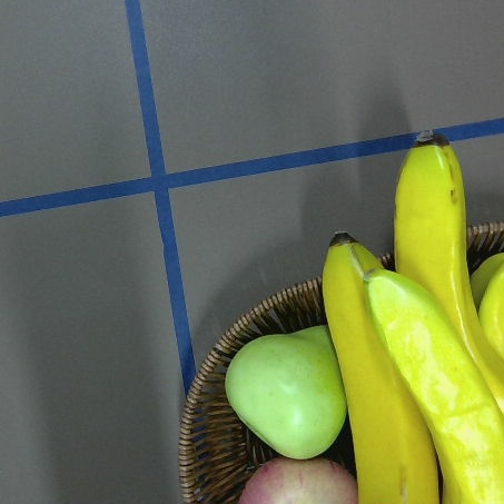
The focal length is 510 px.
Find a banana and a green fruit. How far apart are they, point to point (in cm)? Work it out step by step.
Banana: pixel (430, 219), depth: about 26.4 cm
Green fruit: pixel (283, 378), depth: about 27.9 cm
Difference across the image: about 11.3 cm
Depth difference = 27.9 - 26.4 = 1.5 cm
Distance = sqrt(difference across the image^2 + depth difference^2) = sqrt(11.3^2 + 1.5^2) = 11.4 cm
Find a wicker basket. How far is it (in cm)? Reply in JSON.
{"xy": [221, 454], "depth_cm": 33.2}
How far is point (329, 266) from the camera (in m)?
0.286
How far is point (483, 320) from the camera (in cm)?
29.0
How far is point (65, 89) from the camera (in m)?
0.361
